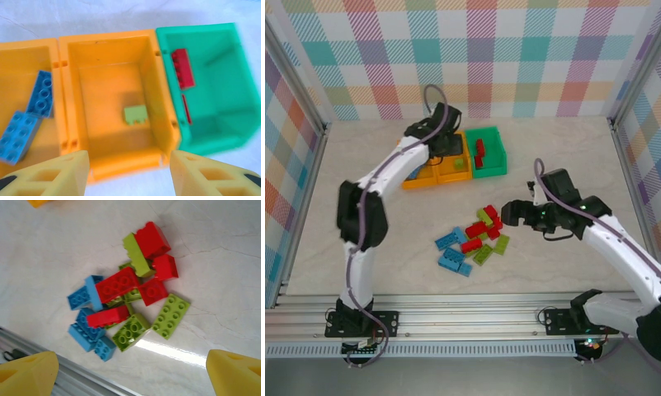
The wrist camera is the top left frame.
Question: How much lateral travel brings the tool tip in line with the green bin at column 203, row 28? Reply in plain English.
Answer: The left/right gap between the gripper fingers and the green bin at column 203, row 28 measures 10.3 cm to the right.

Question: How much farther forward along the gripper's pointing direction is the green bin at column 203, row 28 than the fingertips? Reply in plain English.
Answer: Looking down the gripper's axis, the fingertips are behind the green bin at column 203, row 28 by 16.8 cm.

